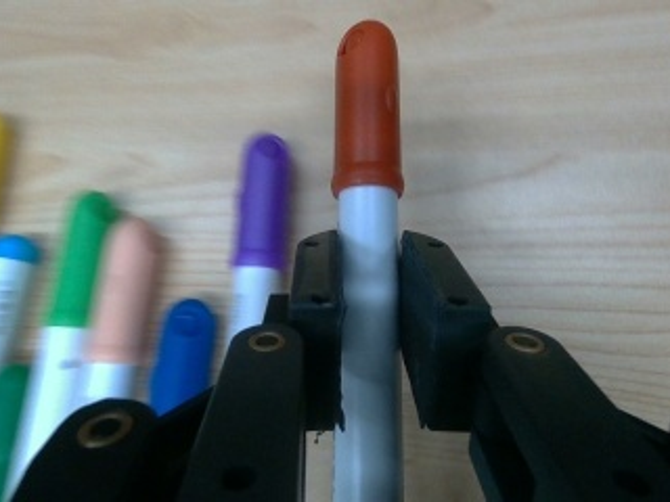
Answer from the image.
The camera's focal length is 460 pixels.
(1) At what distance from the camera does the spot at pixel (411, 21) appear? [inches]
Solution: Close to 6.8 in.
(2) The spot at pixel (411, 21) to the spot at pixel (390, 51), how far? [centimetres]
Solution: Straight line: 6.8 cm.
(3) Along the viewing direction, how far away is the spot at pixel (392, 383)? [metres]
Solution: Approximately 0.092 m.
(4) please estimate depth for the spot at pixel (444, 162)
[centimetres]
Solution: 15.4 cm, roughly.
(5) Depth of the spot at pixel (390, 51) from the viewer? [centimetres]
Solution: Its depth is about 11.7 cm.
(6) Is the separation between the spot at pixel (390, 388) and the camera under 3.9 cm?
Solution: no
